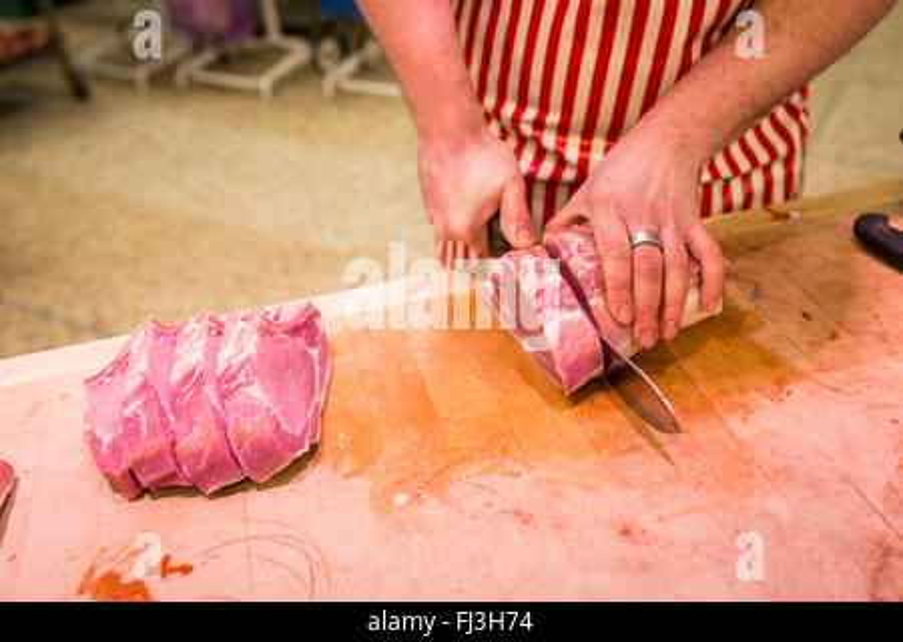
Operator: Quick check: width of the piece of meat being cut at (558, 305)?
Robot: 99 millimeters, roughly.
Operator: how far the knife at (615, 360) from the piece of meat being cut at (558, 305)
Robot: It's about 53 millimeters.
